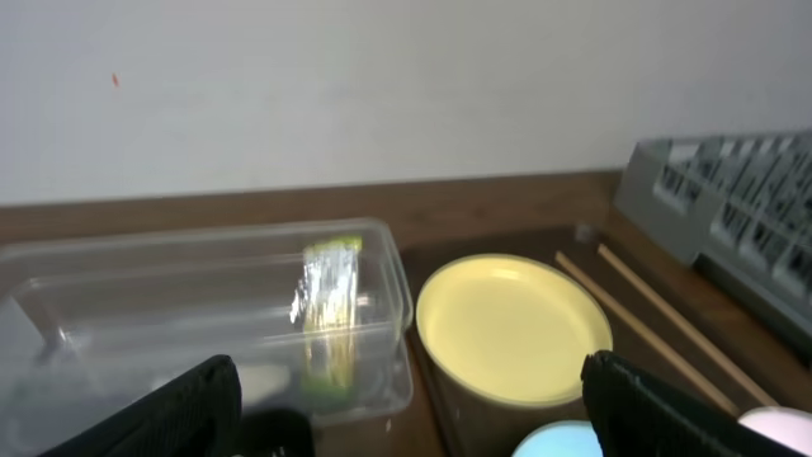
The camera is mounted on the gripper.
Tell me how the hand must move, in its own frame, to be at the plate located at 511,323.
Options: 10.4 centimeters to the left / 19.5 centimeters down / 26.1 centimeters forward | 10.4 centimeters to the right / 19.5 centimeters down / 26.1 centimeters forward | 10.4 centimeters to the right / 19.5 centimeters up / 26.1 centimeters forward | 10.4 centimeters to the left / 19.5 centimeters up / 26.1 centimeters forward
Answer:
10.4 centimeters to the right / 19.5 centimeters down / 26.1 centimeters forward
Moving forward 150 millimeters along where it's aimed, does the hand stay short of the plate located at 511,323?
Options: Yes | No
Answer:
Yes
